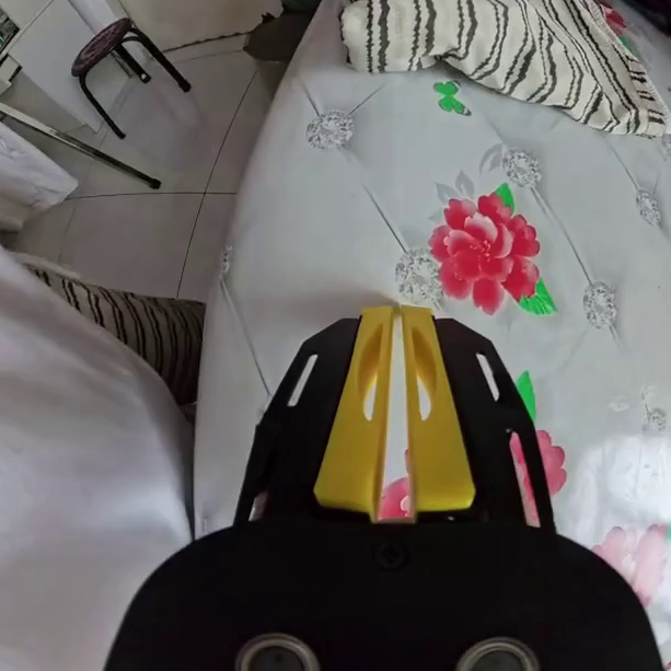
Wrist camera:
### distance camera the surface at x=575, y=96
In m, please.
0.150m

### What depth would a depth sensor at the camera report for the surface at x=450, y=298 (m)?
0.178m

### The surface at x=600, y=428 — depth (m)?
0.159m

